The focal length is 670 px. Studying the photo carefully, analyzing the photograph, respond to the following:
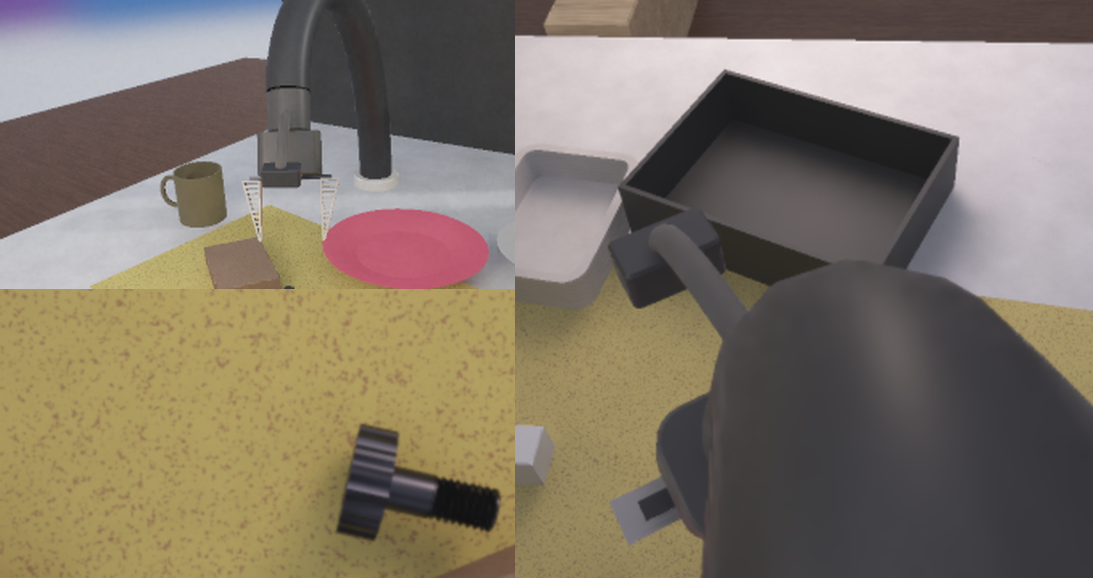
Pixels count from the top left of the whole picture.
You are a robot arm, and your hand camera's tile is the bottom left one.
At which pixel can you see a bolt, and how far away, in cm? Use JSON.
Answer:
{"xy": [405, 491], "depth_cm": 16.2}

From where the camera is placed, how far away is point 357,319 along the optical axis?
0.599 ft

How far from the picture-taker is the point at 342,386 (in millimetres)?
183

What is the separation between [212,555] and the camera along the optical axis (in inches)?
7.42

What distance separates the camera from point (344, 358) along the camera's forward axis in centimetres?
18.3
